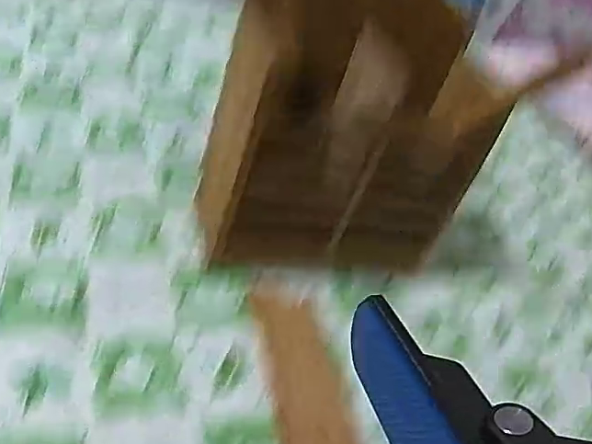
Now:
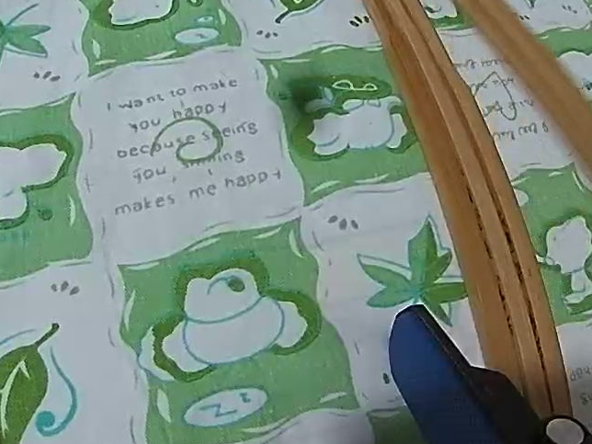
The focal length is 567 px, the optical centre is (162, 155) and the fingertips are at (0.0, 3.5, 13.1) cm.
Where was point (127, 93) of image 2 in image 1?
[117, 435]
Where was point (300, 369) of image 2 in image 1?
out of view
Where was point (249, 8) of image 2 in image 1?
[196, 384]
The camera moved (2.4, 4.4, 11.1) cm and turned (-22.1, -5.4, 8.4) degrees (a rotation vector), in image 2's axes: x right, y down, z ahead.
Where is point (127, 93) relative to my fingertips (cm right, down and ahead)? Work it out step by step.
In image 1: (117, 435)
Lens distortion: too large to triangulate
Depth by eye ~ 14.3 cm
Right of the camera = (x - centre x) * depth / focal length = (127 - 162) * 14.3 / 567 = -0.9 cm
Down from the camera = (y - centre y) * depth / focal length = (93 - 155) * 14.3 / 567 = -1.6 cm
Offset = (right, down, depth) - fingertips = (-0.9, -1.6, 14.3) - (0.0, 3.5, 13.1) = (-0.9, -5.1, 1.2) cm
Between the fingers? no
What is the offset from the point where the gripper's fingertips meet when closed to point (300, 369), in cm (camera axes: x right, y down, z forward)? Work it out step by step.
In image 1: out of view, so can't triangulate
Depth by eye ~ 10.8 cm
Right of the camera ~ 2.8 cm
Down from the camera ~ 4.4 cm
Offset = (right, down, depth) - fingertips = (2.8, 4.4, 10.8) - (0.0, 3.5, 13.1) = (2.8, 0.9, -2.3) cm
Between the fingers? maybe
